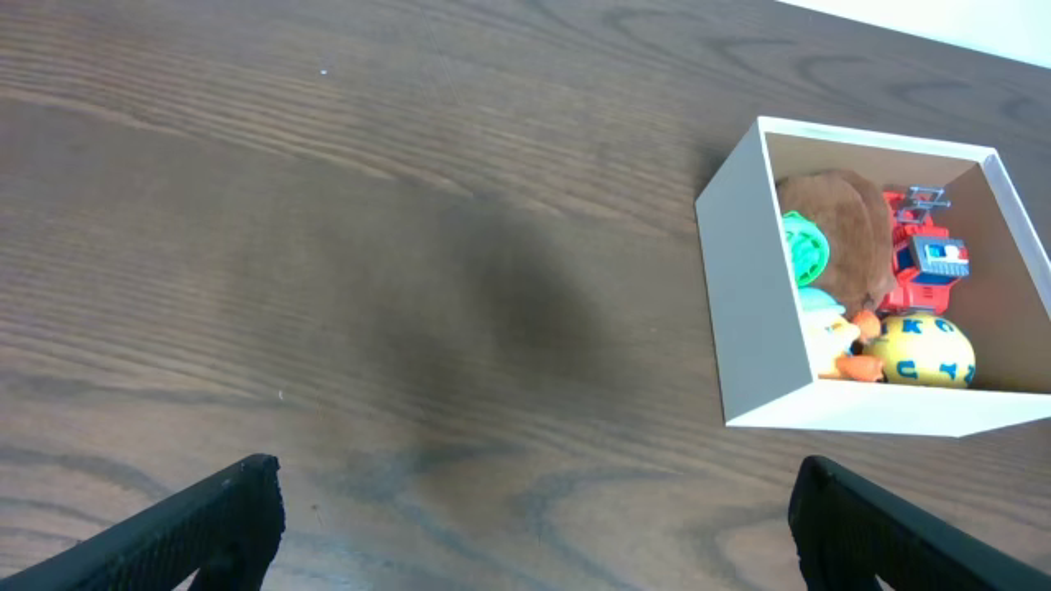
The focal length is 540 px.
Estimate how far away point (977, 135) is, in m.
0.545
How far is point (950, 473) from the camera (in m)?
0.377
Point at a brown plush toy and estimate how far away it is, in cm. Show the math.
Location: (833, 197)
Opposite edges: (820, 174), (876, 306)
Apparent size = sqrt((876 - 820)^2 + (306 - 174)^2) = 143 px
True size ≈ 9.8 cm
Depth = focal length * true size / apparent size = 540 * 9.8 / 143 = 37.0 cm
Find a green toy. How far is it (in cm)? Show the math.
Location: (805, 238)
Opposite edges: (800, 216), (816, 278)
Apparent size = sqrt((816 - 800)^2 + (278 - 216)^2) = 64 px
True size ≈ 4.3 cm
Depth = focal length * true size / apparent size = 540 * 4.3 / 64 = 36.3 cm
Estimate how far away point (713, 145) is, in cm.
47.9
